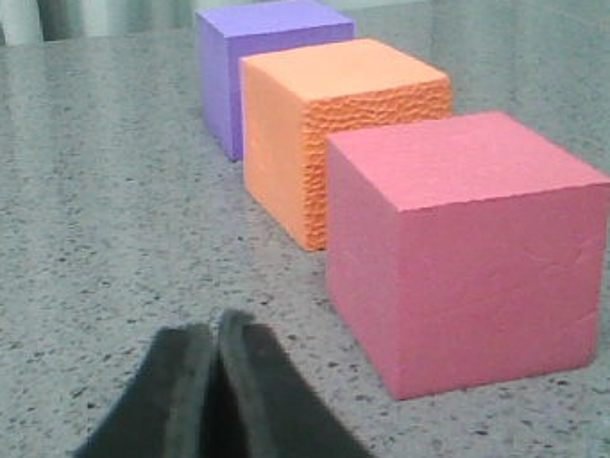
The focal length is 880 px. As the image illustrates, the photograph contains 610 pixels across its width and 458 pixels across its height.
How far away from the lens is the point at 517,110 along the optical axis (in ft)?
1.544

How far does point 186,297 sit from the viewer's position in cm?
30.5

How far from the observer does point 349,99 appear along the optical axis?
313 mm

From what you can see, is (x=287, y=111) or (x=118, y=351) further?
(x=287, y=111)

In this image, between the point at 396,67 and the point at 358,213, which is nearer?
the point at 358,213

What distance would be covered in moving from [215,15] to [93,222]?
0.426ft

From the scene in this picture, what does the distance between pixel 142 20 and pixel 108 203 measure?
31.4 cm

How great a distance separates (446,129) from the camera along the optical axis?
280 mm

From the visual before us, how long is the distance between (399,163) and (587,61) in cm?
33.2

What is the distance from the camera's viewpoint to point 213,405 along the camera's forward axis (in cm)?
10.7

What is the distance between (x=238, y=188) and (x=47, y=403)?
0.516 feet

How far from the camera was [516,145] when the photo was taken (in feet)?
0.875

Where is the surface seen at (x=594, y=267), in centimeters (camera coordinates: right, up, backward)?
(7.9, -1.0, -25.6)

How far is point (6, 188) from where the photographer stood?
1.273 feet

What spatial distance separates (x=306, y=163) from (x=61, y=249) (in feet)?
0.335

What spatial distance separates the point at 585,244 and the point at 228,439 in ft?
0.559

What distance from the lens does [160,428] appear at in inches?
3.61

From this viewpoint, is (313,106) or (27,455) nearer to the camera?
(27,455)

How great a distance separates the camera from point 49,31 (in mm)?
630

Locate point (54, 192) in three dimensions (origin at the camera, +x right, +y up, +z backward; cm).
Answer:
(-11.1, 1.6, -38.4)

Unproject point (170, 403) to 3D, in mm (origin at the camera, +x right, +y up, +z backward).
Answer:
(-15, -19, -98)

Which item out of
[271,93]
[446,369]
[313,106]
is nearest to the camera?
[446,369]

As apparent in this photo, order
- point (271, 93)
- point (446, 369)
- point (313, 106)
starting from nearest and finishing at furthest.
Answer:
1. point (446, 369)
2. point (313, 106)
3. point (271, 93)
